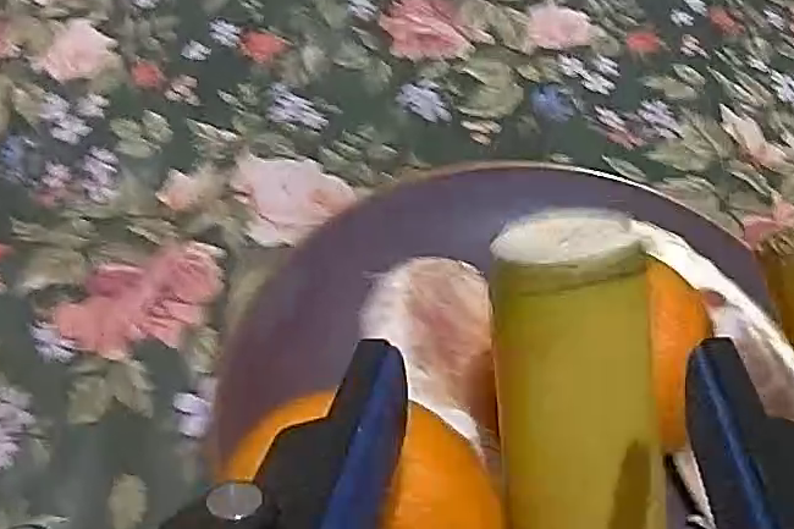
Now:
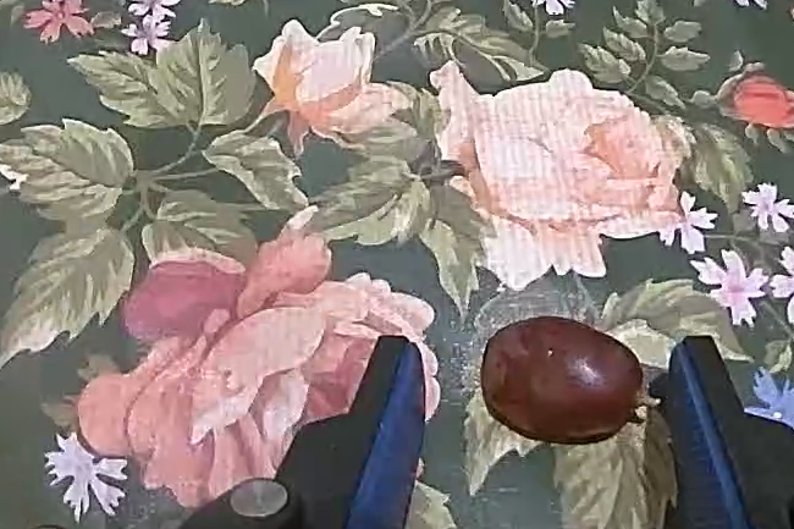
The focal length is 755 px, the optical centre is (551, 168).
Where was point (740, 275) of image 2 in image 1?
out of view
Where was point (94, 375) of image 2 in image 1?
out of view
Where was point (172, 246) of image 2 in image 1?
out of view
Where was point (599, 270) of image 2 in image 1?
out of view
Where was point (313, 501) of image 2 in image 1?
on the gripper
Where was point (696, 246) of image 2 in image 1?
out of view
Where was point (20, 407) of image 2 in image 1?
out of view
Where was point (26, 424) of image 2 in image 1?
out of view
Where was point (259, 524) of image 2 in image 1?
on the gripper
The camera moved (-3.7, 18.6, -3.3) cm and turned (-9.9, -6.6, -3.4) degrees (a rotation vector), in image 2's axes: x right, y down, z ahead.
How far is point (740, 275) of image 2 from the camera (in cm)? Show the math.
Match in image 1: out of view, so can't triangulate
Depth ≈ 14.7 cm
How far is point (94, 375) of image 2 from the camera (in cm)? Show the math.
Match in image 1: out of view, so can't triangulate
Depth ≈ 10.8 cm
